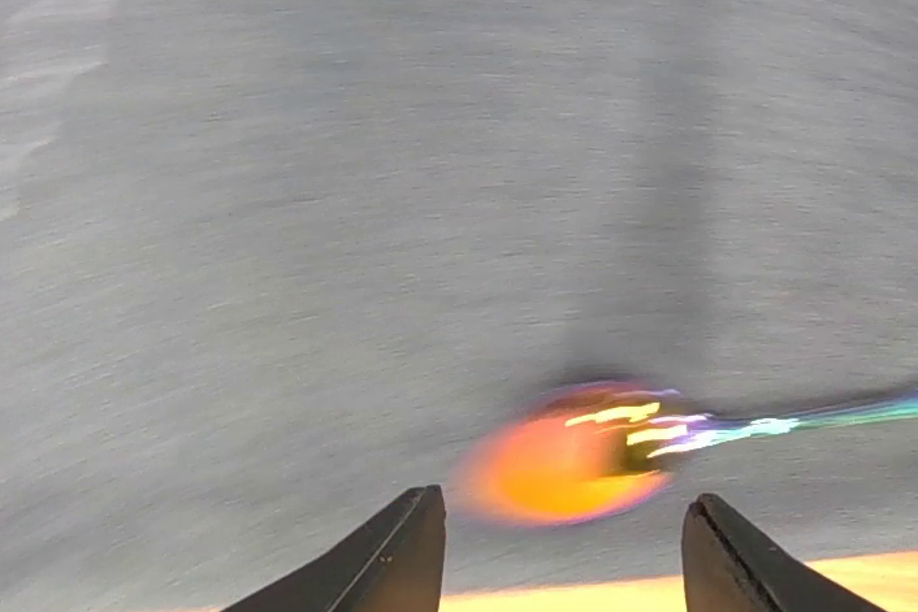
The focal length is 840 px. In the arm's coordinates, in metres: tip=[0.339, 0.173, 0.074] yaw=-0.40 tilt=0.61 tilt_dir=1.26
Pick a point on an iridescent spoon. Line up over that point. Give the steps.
Iridescent spoon: at (570, 465)
Spot straight below the gripper: (578, 413)
Gap right in the image ≈ -0.002 m
Gap up in the image ≈ -0.014 m
Image right, in the arm's axes = (cos(yaw), sin(yaw)) = (cos(-0.40), sin(-0.40)) = (0.921, -0.389)
Image up, in the arm's axes = (-sin(yaw), cos(yaw)) = (0.389, 0.921)
Move = gap right × image right + gap up × image up = -0.002 × (0.921, -0.389) + (-0.014) × (0.389, 0.921) = (-0.007, -0.012) m
Goal = tip + move = (0.339, 0.173) + (-0.007, -0.012) = (0.332, 0.161) m
Distance to move = √((-0.007)² + (-0.012)²) = 0.014 m
Lined up before the move (within 0.02 m)? 0.014 < 0.02, so yes
